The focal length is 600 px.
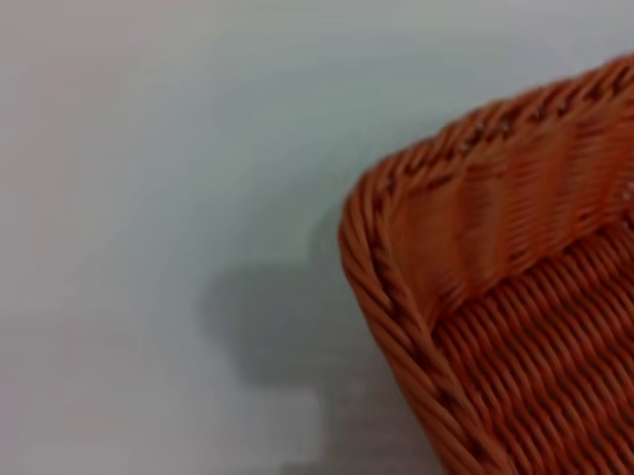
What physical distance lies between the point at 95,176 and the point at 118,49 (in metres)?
0.09

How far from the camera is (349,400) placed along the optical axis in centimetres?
25.9

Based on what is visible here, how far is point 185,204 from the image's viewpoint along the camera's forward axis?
11.78 inches

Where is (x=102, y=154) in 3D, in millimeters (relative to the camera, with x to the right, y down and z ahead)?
(-106, -44, 311)

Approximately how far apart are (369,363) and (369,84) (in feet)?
0.52

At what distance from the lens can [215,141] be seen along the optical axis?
12.51 inches

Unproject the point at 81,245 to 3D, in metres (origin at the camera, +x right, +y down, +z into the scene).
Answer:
(-0.108, 0.003, 0.287)

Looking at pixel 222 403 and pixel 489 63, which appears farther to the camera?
pixel 489 63

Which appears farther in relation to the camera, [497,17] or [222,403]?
[497,17]

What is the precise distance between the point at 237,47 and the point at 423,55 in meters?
0.11

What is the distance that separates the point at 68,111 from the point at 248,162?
10.1 cm

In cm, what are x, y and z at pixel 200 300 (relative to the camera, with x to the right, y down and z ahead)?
(-5.0, 2.8, 27.6)

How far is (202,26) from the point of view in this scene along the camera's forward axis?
1.170 feet

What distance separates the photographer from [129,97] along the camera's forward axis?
33.0 cm

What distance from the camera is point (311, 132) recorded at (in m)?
0.32

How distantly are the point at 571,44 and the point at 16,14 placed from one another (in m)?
0.33

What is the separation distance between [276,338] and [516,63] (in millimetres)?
213

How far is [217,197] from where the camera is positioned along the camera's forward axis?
302 millimetres

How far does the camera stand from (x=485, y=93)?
1.105ft

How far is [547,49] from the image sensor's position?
355 millimetres

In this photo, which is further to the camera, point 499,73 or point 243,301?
point 499,73
